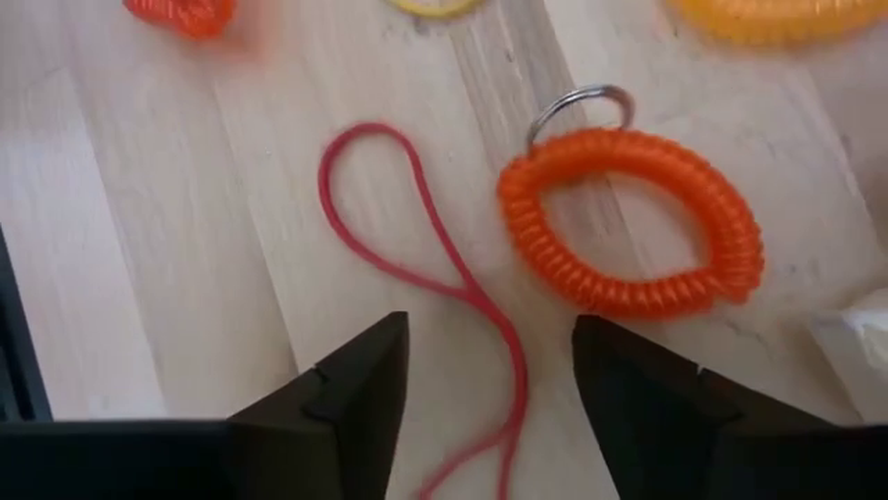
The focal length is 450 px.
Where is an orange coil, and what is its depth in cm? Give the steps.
Position in the image: (597, 150)
Opposite edges: (507, 224), (755, 224)
Span in the image = 755 - 507 = 248 px
Real span ≈ 5.2 cm
Distance from the camera = focal length · real span / span in the image = 450 · 5.2 / 248 = 9.4 cm
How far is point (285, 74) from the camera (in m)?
0.12
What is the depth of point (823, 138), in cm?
9.7
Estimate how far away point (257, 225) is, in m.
0.13
